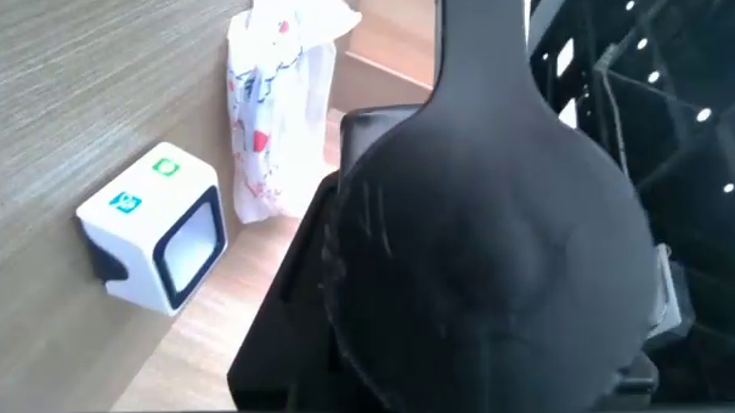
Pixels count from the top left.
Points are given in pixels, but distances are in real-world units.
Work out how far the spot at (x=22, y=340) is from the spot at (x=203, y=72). About 24.7 cm.
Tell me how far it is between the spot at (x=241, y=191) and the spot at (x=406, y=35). roughly 47.5 cm
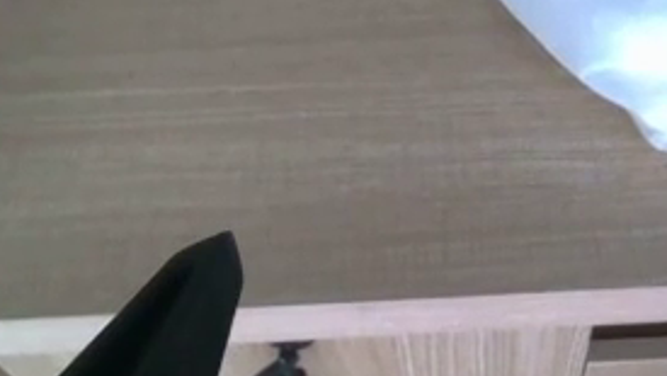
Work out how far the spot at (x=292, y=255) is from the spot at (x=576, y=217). About 12.1 cm.
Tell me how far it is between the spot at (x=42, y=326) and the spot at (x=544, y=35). roughly 24.5 cm
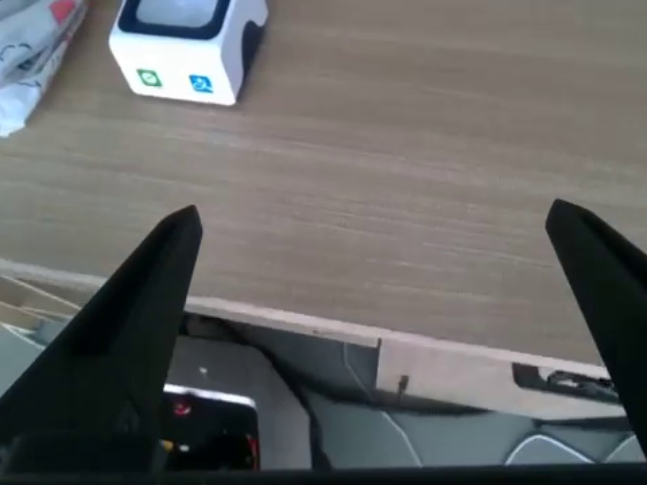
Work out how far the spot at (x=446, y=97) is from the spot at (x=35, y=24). About 36.4 cm.
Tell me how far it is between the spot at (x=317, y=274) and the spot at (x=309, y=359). roughly 76.6 cm
